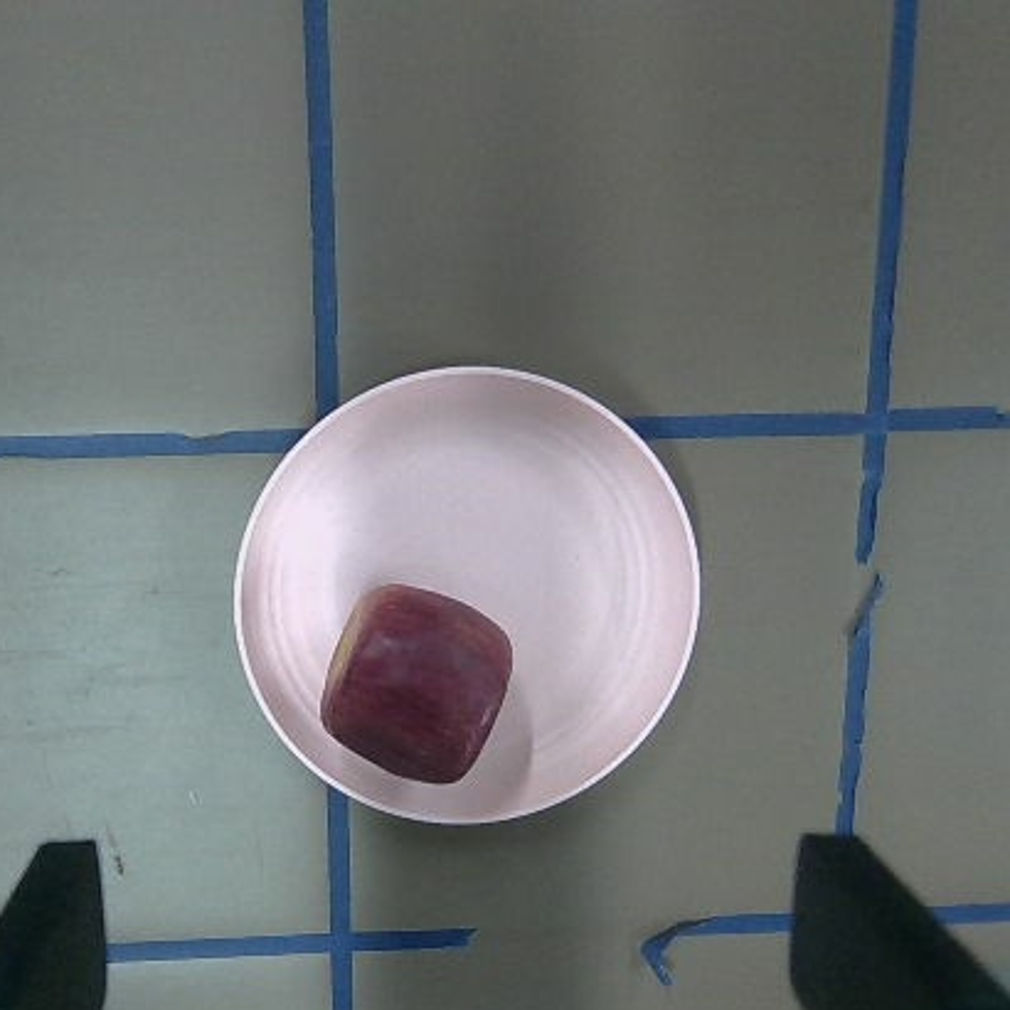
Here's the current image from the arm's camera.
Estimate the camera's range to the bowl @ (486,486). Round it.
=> Its depth is about 50 cm.
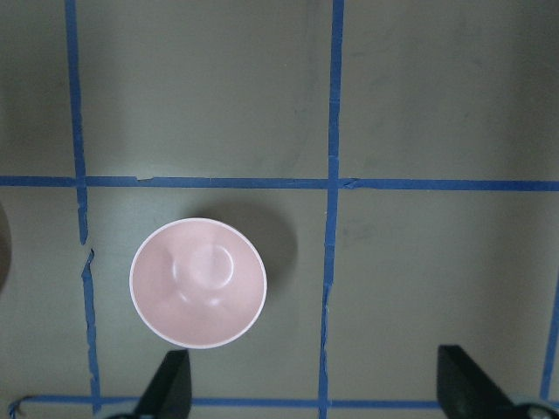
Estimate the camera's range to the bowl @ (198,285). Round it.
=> Its depth is about 41 cm.
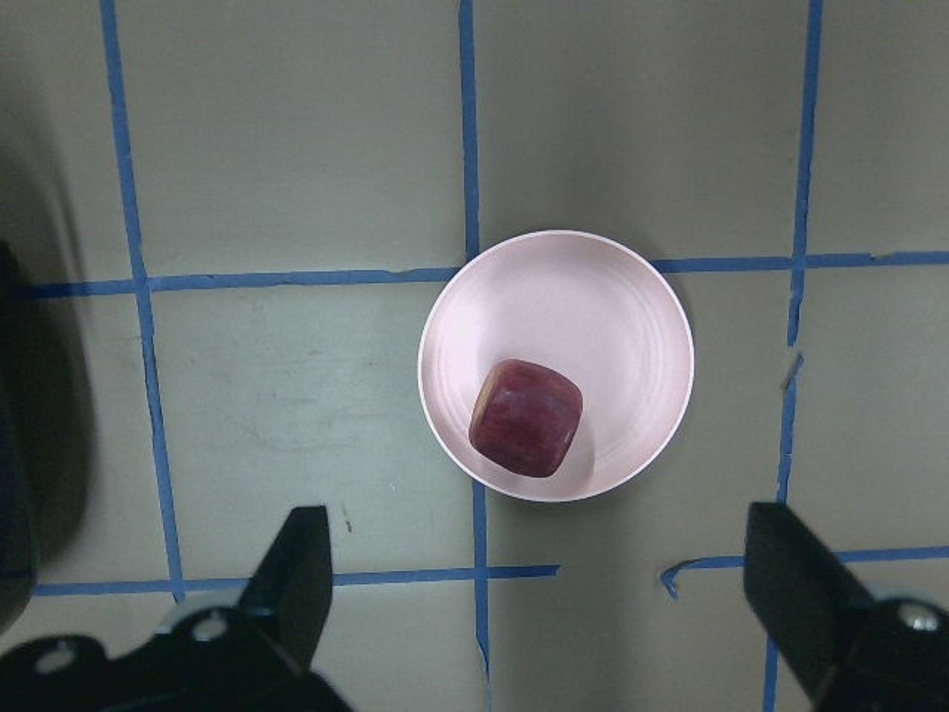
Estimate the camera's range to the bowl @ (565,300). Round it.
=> Its depth is about 51 cm.
